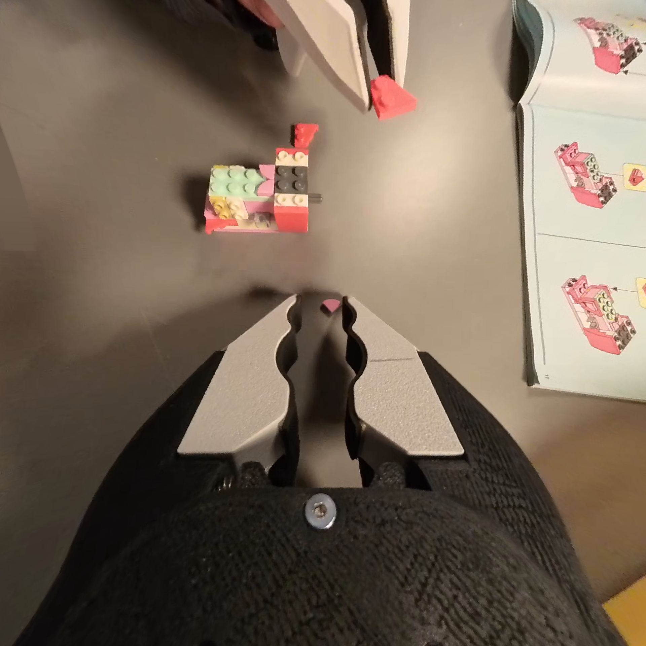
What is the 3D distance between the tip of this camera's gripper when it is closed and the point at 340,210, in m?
0.061

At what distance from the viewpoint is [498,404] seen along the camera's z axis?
0.148 metres

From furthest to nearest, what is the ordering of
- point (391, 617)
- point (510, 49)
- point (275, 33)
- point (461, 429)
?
point (510, 49), point (275, 33), point (461, 429), point (391, 617)

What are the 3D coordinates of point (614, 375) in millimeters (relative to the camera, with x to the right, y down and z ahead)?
(164, 30, 153)

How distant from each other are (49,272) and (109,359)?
6.3cm

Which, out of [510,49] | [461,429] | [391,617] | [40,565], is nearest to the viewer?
[391,617]

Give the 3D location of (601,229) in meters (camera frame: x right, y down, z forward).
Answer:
(0.178, -0.060, 0.173)

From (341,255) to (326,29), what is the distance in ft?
0.307

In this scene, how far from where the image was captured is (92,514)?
53 millimetres

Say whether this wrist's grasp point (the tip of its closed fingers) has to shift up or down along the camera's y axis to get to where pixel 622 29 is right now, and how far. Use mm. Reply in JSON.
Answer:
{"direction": "up", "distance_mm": 181}

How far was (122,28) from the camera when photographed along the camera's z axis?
7.59 inches

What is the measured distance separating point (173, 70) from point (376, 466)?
26.9cm

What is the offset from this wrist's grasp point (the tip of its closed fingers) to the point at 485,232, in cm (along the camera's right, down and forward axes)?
(10.3, -4.3, 1.8)

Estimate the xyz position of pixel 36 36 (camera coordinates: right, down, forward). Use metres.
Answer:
(-0.198, -0.198, 0.188)

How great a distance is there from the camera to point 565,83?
181 mm

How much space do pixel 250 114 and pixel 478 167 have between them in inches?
6.17

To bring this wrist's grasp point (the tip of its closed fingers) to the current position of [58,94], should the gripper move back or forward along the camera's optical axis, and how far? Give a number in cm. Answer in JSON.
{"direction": "forward", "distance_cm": 2.5}

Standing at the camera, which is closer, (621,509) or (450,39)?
(621,509)

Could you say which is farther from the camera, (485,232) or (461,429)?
(485,232)

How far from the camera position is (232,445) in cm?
6.5

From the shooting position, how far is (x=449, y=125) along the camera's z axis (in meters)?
0.187

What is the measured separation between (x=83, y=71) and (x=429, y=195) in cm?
24.8

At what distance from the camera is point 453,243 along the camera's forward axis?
168 millimetres

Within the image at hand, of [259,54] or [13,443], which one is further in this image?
[259,54]

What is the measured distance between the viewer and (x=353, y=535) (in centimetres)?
4.7

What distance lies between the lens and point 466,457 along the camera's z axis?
6.3 cm

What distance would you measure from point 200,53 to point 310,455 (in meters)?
0.275
